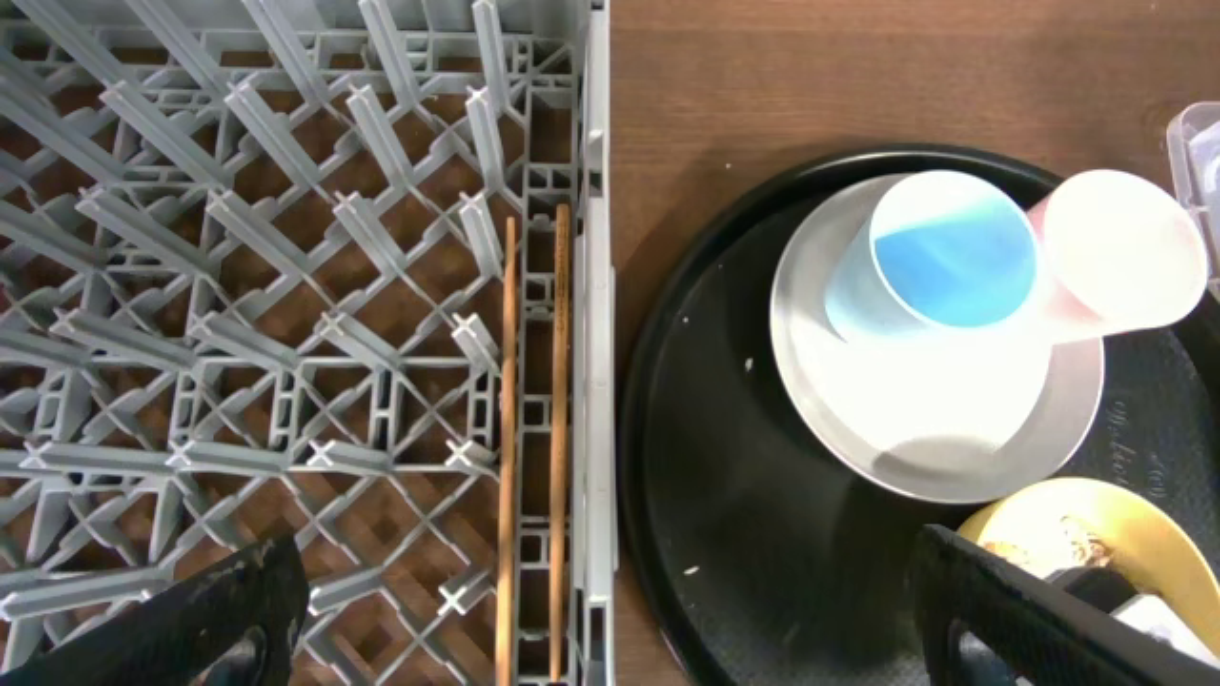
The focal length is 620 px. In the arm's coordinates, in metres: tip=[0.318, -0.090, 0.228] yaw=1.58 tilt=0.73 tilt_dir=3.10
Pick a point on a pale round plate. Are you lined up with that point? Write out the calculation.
Pale round plate: at (955, 422)
Spot straight below the gripper: (589, 538)
Error right in the picture ≈ 0.205 m
Error up in the picture ≈ 0.060 m
Picture right, in the arm's axes = (cos(yaw), sin(yaw)) = (cos(1.58), sin(1.58)) = (-0.009, 1.000)
Picture up, in the arm's axes = (-sin(yaw), cos(yaw)) = (-1.000, -0.009)
Move = error right · picture right + error up · picture up = 0.205 · (-0.009, 1.000) + 0.060 · (-1.000, -0.009) = (-0.062, 0.204) m
Target = tip + move = (0.318, -0.090) + (-0.062, 0.204) = (0.256, 0.114) m
Distance to move = √((-0.062)² + 0.204²) = 0.213 m
Lined up (within 0.02 m)? 0.213 ≥ 0.02, so no
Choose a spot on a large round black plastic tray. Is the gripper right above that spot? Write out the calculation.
Large round black plastic tray: at (769, 540)
Spot straight below the gripper: (589, 538)
Error right in the picture ≈ 0.096 m
Error up in the picture ≈ -0.003 m
Picture right, in the arm's axes = (cos(yaw), sin(yaw)) = (cos(1.58), sin(1.58)) = (-0.009, 1.000)
Picture up, in the arm's axes = (-sin(yaw), cos(yaw)) = (-1.000, -0.009)
Move = error right · picture right + error up · picture up = 0.096 · (-0.009, 1.000) + (-0.003) · (-1.000, -0.009) = (0.002, 0.096) m
Target = tip + move = (0.318, -0.090) + (0.002, 0.096) = (0.320, 0.006) m
Distance to move = √(0.002² + 0.096²) = 0.096 m
Lined up (within 0.02 m)? 0.096 ≥ 0.02, so no
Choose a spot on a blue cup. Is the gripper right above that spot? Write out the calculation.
Blue cup: at (935, 277)
Spot straight below the gripper: (589, 538)
Error right in the picture ≈ 0.171 m
Error up in the picture ≈ 0.124 m
Picture right, in the arm's axes = (cos(yaw), sin(yaw)) = (cos(1.58), sin(1.58)) = (-0.009, 1.000)
Picture up, in the arm's axes = (-sin(yaw), cos(yaw)) = (-1.000, -0.009)
Move = error right · picture right + error up · picture up = 0.171 · (-0.009, 1.000) + 0.124 · (-1.000, -0.009) = (-0.126, 0.170) m
Target = tip + move = (0.318, -0.090) + (-0.126, 0.170) = (0.192, 0.080) m
Distance to move = √((-0.126)² + 0.170²) = 0.212 m
Lined up (within 0.02 m)? 0.212 ≥ 0.02, so no
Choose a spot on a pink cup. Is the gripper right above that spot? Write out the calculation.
Pink cup: at (1125, 250)
Spot straight below the gripper: (589, 538)
Error right in the picture ≈ 0.242 m
Error up in the picture ≈ 0.126 m
Picture right, in the arm's axes = (cos(yaw), sin(yaw)) = (cos(1.58), sin(1.58)) = (-0.009, 1.000)
Picture up, in the arm's axes = (-sin(yaw), cos(yaw)) = (-1.000, -0.009)
Move = error right · picture right + error up · picture up = 0.242 · (-0.009, 1.000) + 0.126 · (-1.000, -0.009) = (-0.128, 0.241) m
Target = tip + move = (0.318, -0.090) + (-0.128, 0.241) = (0.190, 0.151) m
Distance to move = √((-0.128)² + 0.241²) = 0.273 m
Lined up (within 0.02 m)? 0.273 ≥ 0.02, so no
